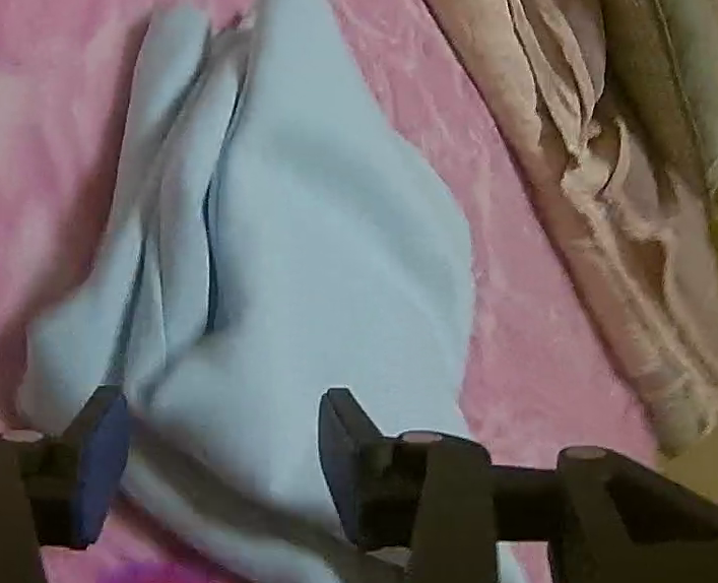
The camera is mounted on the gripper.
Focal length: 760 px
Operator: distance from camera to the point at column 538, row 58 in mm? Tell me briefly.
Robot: Approximately 767 mm.
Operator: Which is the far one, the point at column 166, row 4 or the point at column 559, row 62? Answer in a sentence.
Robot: The point at column 559, row 62, it's more distant.
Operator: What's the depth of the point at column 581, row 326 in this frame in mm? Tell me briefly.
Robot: Maybe 981 mm.
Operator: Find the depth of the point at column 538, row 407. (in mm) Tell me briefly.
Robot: 665 mm or so.
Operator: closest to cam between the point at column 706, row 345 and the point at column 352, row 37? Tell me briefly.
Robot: the point at column 352, row 37
